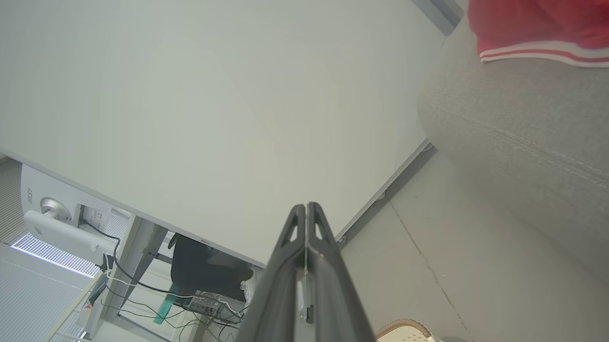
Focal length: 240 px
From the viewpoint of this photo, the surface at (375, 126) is 68.0 centimetres away.
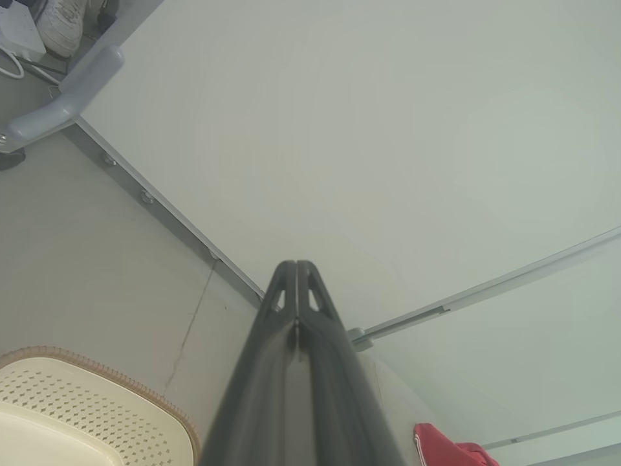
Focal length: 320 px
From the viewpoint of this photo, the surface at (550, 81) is 53.8 centimetres away.
